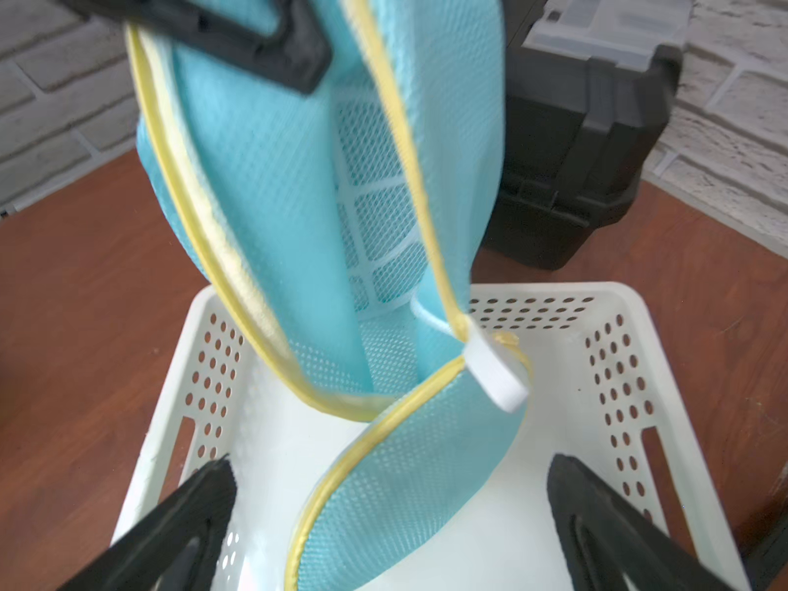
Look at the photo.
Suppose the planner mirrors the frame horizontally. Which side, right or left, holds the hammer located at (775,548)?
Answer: left
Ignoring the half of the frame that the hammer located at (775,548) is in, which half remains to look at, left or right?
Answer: left
